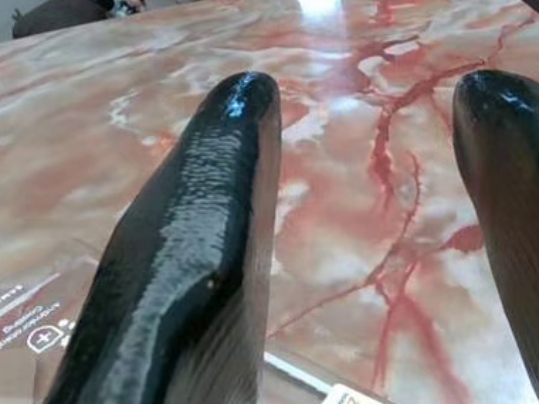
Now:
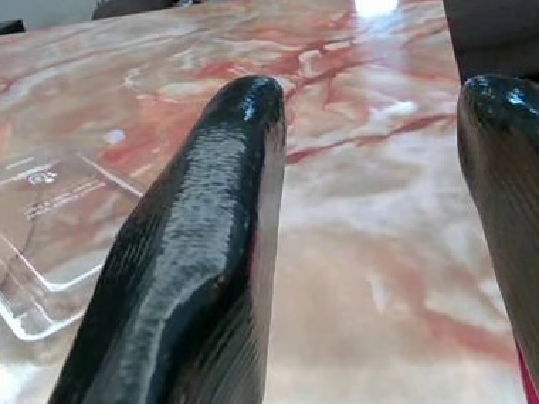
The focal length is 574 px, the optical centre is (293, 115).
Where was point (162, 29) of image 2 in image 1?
[134, 40]
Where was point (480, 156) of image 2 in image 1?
on the gripper
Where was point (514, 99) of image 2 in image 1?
on the gripper
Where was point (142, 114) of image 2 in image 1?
hidden
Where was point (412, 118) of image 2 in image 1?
out of view
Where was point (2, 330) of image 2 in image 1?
out of view
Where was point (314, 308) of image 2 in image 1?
out of view
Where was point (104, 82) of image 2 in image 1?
[79, 122]
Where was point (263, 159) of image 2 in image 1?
on the gripper
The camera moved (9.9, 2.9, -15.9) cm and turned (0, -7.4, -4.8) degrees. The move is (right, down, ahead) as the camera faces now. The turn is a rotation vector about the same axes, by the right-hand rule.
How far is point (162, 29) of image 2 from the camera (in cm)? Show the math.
Same point in image 1: (134, 40)
Lens distortion: small
With the camera's turn undone = (134, 40) rotated by (0, 7.4, 4.8) degrees = (218, 32)
Shift in x = 218 - 162 = 56 px
Pixels from centre = 218 - 293 = -75 px
Depth = (focal length * move right - pixels from centre * move ahead) / shift = (574 * 9.9 - (-75) * (-15.9)) / 56 = (5682.6 - 1192.5) / 56 = 4490.1 / 56 = 80.2 cm
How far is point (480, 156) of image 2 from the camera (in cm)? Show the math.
Same point in image 1: it moves with the camera, so can't triangulate
Depth by eye: about 8.9 cm
